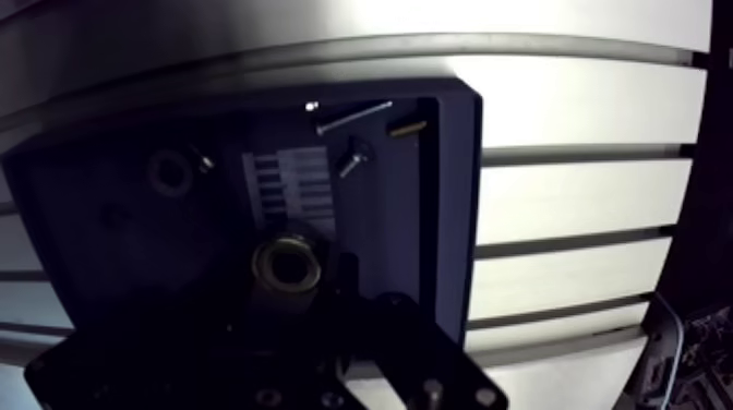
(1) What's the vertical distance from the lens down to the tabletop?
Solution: 166mm
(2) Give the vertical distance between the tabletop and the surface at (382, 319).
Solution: 74mm
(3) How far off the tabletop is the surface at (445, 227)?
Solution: 29mm
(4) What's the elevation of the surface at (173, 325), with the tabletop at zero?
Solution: 86mm
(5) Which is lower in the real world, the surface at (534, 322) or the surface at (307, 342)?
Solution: the surface at (534, 322)
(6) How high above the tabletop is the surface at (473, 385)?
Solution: 105mm
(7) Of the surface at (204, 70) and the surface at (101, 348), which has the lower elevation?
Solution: the surface at (204, 70)
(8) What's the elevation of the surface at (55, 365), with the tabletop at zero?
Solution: 108mm
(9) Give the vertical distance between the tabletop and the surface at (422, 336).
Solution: 85mm
